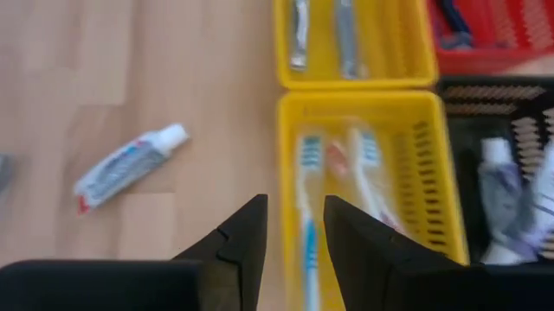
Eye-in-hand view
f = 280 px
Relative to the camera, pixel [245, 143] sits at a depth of 24.2 cm.
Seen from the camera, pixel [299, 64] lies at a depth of 25.3 cm.
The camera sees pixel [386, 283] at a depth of 6.1 cm.
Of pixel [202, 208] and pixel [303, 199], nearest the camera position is pixel [303, 199].
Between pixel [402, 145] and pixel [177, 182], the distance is 18.7 cm.
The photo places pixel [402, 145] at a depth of 22.9 cm.
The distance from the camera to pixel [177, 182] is 23.3 cm.
